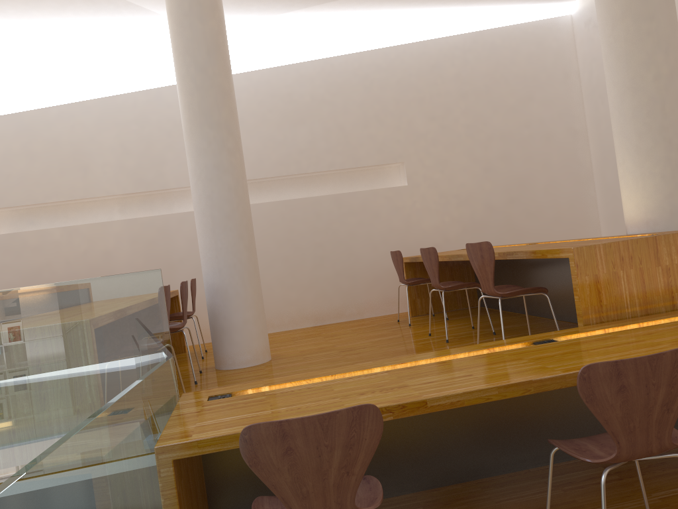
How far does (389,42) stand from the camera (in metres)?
6.62

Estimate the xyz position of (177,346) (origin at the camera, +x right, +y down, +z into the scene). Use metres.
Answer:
(-1.54, 0.88, 5.57)

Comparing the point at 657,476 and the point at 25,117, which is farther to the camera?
the point at 25,117

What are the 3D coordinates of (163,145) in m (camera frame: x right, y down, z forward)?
(-1.83, -1.13, 6.10)

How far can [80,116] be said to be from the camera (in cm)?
598

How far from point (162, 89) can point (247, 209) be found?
2445 mm

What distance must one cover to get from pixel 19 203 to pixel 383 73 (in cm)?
402

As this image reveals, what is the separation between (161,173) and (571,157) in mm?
4595

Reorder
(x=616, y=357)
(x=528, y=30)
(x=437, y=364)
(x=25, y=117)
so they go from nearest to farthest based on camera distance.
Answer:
(x=616, y=357) < (x=437, y=364) < (x=25, y=117) < (x=528, y=30)

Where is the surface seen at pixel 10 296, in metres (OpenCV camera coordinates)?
(-1.34, 0.17, 2.39)

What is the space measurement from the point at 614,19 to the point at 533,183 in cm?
331

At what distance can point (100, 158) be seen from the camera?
6.00m

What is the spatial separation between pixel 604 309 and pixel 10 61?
6.04 meters

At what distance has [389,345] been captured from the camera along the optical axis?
4408mm

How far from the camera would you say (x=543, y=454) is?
2.73 meters

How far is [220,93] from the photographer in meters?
4.35

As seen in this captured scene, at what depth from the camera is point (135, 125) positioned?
6.06 m

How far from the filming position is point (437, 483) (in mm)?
2651

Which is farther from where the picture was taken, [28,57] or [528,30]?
[528,30]

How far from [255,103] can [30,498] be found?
5.53m

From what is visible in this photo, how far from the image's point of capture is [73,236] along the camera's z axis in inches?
234

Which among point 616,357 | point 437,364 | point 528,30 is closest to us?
point 616,357
